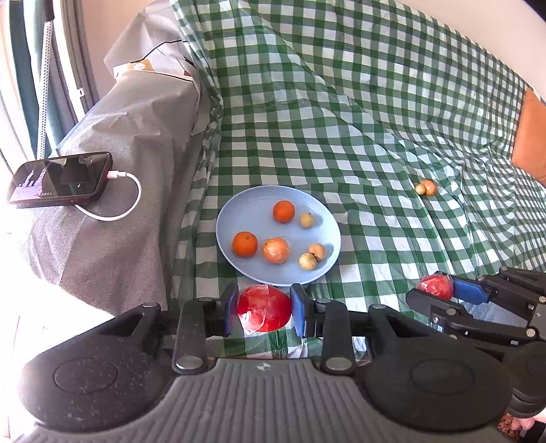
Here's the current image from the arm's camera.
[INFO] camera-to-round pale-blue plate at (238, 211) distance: 41.7 centimetres
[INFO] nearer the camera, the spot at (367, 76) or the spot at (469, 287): The spot at (469, 287)
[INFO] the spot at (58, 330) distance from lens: 19.8 centimetres
